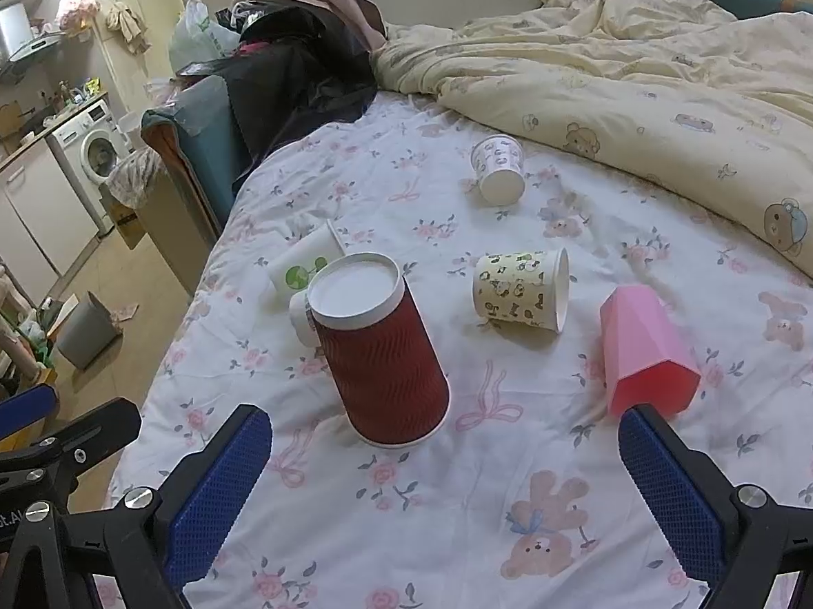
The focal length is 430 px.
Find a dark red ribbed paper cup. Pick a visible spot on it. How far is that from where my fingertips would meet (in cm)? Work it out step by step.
Where the fingertips would meet: at (447, 404), depth ≈ 12.9 cm
Dark red ribbed paper cup: at (375, 340), depth ≈ 24.5 cm
Forward = object depth - fingertip depth = 24.5 - 12.9 = 11.6 cm
Right of the fingertips ≈ -4.1 cm
Down from the fingertips ≈ -0.5 cm
Total distance = sqrt(forward^2 + right^2 + down^2) = sqrt(11.6^2 + (-4.1)^2 + (-0.5)^2) = 12.3 cm
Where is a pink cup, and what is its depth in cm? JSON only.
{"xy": [647, 359], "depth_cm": 24.7}
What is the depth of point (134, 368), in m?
1.132
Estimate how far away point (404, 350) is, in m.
0.262
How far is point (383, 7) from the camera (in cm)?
136.7
